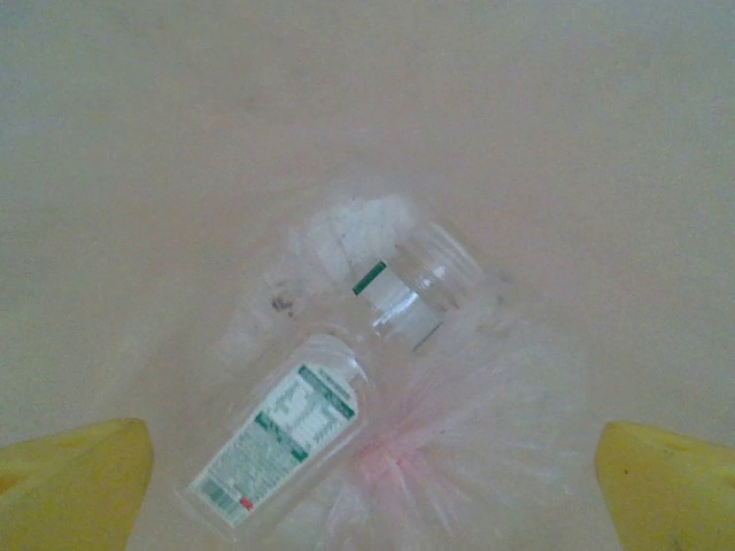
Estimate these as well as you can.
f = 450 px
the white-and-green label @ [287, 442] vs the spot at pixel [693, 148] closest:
white-and-green label @ [287, 442]
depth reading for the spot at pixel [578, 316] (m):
0.238
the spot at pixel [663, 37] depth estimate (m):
0.227
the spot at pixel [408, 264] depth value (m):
0.232
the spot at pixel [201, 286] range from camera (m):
0.242
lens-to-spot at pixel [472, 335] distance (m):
0.232
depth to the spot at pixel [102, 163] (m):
0.240
